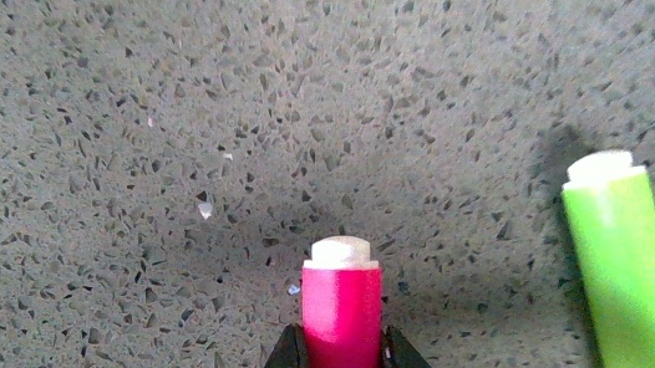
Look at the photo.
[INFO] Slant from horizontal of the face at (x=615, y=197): 28°
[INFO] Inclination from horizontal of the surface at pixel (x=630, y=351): 48°
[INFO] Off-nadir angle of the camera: 9°
